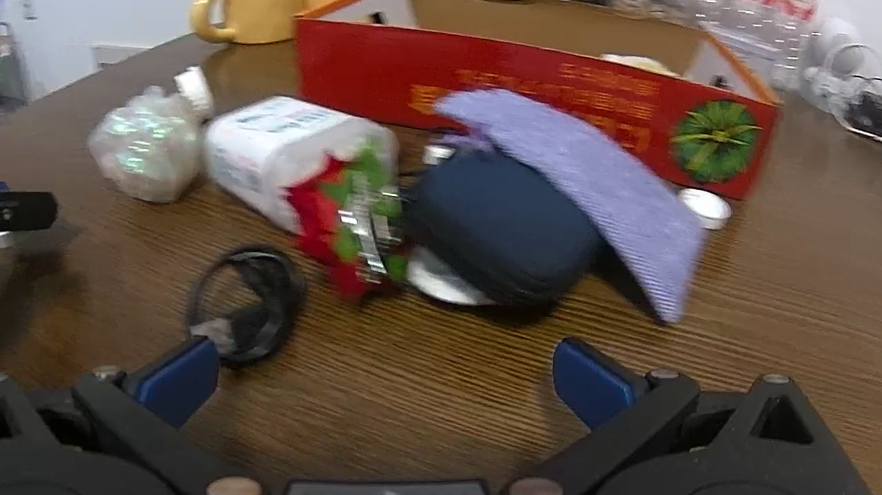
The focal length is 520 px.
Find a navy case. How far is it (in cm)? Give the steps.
Position in the image: (484, 211)
Opposite edges: (427, 169), (574, 283)
Size in the image = √((574 - 427)² + (283 - 169)²) = 186 px
Actual size ≈ 7.0 cm
Distance from the camera = focal length × actual size / size in the image = 520 × 7.0 / 186 = 19.6 cm
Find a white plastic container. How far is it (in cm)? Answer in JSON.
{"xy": [269, 146], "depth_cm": 22.8}
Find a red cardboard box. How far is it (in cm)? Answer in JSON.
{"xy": [380, 52], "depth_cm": 32.2}
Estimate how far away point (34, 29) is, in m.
1.291
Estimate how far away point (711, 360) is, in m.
0.180
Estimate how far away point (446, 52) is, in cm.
30.6
